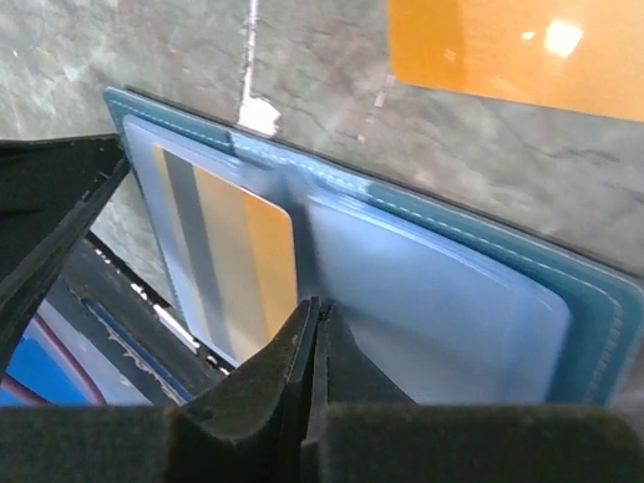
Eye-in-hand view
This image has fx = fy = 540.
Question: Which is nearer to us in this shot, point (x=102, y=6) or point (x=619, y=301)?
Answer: Point (x=619, y=301).

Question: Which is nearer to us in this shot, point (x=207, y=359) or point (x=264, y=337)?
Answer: Point (x=264, y=337).

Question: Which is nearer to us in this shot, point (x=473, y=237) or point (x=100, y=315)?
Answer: Point (x=473, y=237).

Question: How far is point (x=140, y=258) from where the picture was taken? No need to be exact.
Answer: 242mm.

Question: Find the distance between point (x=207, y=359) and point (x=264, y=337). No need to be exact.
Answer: 76mm.

